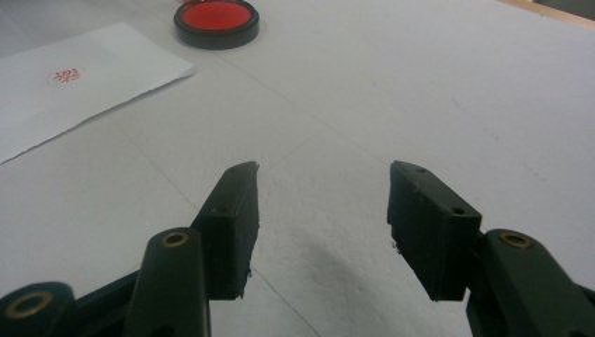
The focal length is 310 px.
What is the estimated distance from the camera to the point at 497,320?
5.9 centimetres

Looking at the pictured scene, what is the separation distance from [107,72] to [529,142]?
28.4 centimetres

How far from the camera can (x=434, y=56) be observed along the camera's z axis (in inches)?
9.83

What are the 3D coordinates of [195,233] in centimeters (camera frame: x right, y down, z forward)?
(-2.3, 1.5, 6.9)

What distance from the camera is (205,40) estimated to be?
9.09 inches

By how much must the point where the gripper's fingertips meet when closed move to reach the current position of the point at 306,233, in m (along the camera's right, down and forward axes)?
(-0.004, 0.024, 0.029)

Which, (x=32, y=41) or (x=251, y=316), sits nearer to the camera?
(x=251, y=316)

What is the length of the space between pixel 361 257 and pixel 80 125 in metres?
0.17

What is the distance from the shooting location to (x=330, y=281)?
128 millimetres

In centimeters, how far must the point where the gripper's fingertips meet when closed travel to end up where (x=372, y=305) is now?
5.4

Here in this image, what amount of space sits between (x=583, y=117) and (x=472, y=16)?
15.3 centimetres

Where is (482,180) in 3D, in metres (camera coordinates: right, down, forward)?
(0.102, 0.007, 0.168)

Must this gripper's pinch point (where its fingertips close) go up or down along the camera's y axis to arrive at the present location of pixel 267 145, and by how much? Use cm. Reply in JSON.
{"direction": "up", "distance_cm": 2.0}

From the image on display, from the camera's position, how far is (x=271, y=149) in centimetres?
17.4

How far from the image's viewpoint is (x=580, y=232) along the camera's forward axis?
150 millimetres

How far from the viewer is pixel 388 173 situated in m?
0.17

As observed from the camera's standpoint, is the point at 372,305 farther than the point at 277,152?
No

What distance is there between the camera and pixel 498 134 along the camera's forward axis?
0.19 meters

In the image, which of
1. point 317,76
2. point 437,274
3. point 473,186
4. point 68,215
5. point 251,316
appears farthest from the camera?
point 317,76

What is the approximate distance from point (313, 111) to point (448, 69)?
12.3cm

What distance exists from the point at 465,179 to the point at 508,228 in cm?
3.2

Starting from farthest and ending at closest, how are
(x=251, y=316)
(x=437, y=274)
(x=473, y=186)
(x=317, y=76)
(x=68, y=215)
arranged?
1. (x=317, y=76)
2. (x=473, y=186)
3. (x=68, y=215)
4. (x=251, y=316)
5. (x=437, y=274)

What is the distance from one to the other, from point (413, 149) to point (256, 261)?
11.2 cm

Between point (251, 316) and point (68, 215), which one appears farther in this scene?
point (68, 215)

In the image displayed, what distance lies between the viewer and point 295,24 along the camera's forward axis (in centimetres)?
27.2

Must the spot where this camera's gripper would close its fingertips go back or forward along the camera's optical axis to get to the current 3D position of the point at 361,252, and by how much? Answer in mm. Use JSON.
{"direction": "forward", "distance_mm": 25}

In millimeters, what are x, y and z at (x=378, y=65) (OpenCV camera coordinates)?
(63, -80, 237)
